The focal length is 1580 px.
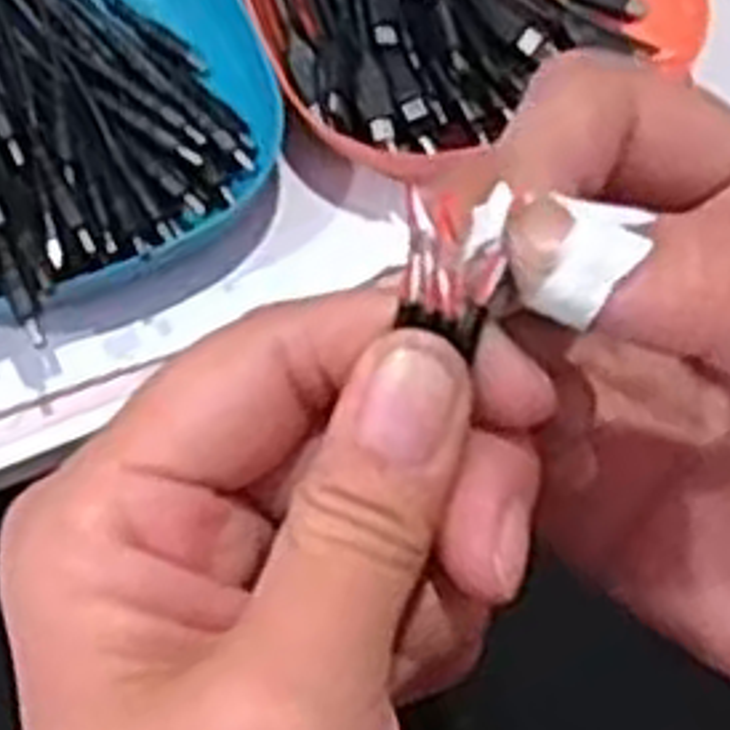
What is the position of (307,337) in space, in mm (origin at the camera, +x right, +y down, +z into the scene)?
(-8, -4, 230)

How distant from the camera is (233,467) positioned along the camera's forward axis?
9.06 inches

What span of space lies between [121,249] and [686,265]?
0.26 meters

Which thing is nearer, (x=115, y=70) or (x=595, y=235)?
(x=595, y=235)

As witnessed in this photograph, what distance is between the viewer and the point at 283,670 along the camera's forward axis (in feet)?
0.69

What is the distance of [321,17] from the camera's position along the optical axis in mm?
485

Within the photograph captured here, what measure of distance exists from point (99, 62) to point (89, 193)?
5.3 centimetres

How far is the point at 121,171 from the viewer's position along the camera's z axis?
47.0cm

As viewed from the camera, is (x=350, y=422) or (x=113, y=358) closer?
(x=350, y=422)

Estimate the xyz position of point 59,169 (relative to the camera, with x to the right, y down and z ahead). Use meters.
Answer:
(-0.091, -0.058, 0.462)

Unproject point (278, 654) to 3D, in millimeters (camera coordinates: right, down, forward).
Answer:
(-12, 38, 210)

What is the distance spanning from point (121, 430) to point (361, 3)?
0.28 metres

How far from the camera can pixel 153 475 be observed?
225 millimetres

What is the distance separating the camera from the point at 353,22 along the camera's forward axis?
479mm

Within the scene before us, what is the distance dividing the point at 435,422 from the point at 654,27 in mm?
318

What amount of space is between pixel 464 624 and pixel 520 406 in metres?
0.04

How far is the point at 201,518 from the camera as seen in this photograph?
229 millimetres

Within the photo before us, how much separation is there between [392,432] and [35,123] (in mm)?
275

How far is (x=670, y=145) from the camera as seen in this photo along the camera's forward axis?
25.3 centimetres

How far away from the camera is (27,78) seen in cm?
47.6

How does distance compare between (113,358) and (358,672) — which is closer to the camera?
(358,672)
